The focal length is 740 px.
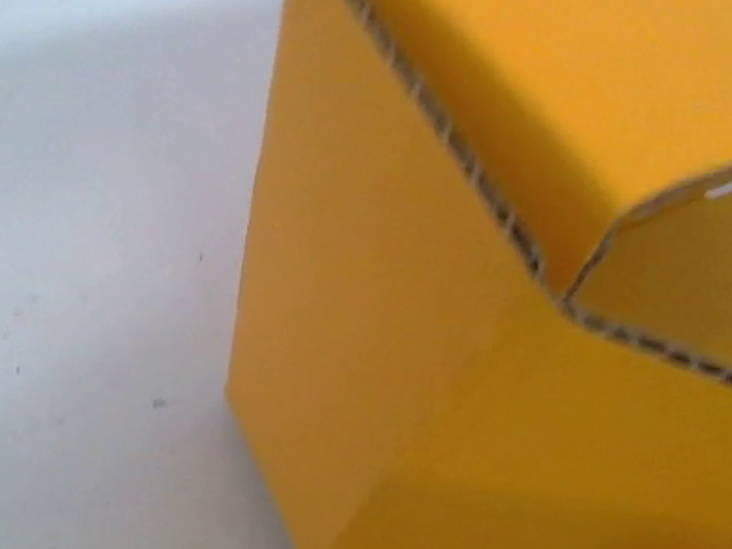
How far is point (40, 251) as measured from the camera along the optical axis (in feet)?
0.534

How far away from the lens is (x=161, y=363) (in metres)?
0.159

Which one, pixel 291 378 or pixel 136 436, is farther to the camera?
pixel 136 436

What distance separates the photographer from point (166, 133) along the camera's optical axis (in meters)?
0.192

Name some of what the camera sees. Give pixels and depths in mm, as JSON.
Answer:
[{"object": "box", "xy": [382, 302], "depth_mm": 79}]

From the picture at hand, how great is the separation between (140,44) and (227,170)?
0.151ft

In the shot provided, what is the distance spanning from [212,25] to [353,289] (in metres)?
0.158

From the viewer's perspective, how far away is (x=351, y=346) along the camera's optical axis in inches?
3.48

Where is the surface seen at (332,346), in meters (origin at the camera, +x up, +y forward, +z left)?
(-0.009, 0.094, 0.004)

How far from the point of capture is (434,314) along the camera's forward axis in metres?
0.070

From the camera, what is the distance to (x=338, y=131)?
80mm

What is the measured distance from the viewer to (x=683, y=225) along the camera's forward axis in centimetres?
23.3

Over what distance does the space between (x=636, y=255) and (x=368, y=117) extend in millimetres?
165

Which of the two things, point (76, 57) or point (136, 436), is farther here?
point (76, 57)

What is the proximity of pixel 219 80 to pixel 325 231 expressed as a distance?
13.4 centimetres

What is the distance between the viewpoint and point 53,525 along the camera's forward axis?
0.135m

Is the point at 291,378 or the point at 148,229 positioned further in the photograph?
the point at 148,229

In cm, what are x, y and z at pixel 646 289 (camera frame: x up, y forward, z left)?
(-0.5, 21.4, -8.0)
